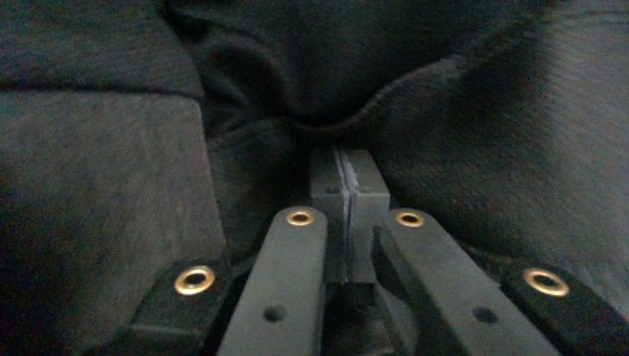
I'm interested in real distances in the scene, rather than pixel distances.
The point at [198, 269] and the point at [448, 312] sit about 0.045 m from each other.
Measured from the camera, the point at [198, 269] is 0.062 m away.
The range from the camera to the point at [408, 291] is 0.062 m.
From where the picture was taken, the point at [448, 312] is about 0.051 m away.
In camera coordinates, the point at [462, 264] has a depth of 0.060 m.
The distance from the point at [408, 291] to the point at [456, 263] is 0.010 m.
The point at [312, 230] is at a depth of 0.071 m.
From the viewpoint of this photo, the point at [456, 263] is 0.061 m away.
